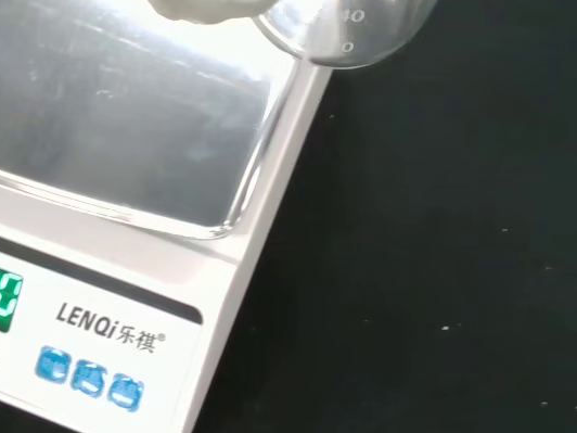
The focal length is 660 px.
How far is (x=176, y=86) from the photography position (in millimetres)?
285

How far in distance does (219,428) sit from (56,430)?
0.072 meters

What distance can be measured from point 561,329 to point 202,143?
19.6cm

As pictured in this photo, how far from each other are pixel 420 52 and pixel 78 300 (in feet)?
0.778

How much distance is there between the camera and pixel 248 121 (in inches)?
11.06

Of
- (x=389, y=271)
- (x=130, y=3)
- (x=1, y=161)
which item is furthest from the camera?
(x=389, y=271)

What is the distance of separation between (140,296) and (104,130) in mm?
71

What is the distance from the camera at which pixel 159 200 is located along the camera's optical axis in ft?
0.864

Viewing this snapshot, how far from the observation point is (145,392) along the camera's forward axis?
0.271m

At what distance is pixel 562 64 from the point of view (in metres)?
0.389

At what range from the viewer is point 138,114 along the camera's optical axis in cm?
27.9

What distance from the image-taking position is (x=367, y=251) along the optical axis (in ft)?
1.108

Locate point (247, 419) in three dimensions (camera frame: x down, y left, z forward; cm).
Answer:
(9.3, 1.9, 30.3)

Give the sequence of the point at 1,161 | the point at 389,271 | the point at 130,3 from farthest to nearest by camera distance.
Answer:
the point at 389,271 > the point at 130,3 > the point at 1,161

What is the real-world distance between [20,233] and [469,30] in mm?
274

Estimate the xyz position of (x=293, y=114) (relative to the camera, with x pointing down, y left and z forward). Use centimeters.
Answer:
(-4.6, -0.2, 29.6)

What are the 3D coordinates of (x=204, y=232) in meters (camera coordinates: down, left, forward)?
(0.006, 0.033, 0.258)

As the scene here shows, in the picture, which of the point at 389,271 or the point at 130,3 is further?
the point at 389,271

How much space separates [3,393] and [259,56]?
0.593ft

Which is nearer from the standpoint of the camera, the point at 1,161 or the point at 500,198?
the point at 1,161

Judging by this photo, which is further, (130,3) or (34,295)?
(130,3)

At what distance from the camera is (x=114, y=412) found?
27.3cm

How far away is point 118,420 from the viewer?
0.896ft
